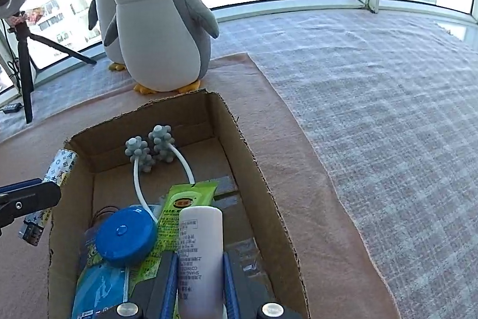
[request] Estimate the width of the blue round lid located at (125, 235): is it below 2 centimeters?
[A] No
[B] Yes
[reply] A
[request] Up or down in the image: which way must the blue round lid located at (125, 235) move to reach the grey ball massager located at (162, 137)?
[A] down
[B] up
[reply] B
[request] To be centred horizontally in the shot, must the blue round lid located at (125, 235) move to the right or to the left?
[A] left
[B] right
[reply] B
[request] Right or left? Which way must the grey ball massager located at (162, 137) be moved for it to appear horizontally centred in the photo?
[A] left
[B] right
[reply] B
